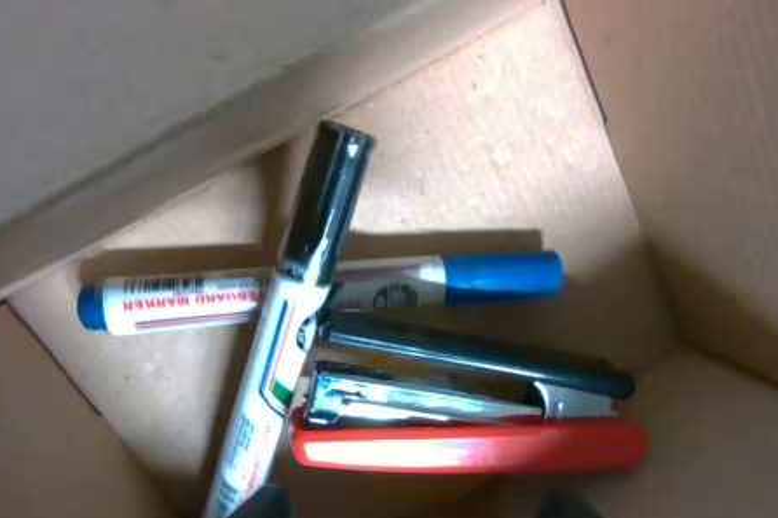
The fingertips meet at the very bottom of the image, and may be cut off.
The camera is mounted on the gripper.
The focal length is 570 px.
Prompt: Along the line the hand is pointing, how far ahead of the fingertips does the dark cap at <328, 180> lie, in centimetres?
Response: 5.6

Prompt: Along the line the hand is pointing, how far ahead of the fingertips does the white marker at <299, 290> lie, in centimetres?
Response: 5.0

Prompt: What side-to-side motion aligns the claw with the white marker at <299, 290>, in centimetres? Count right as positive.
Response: -2.4

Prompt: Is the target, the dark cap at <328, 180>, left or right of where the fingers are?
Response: left

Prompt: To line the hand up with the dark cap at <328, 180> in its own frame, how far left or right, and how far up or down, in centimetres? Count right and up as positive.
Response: (-1.6, 4.3)

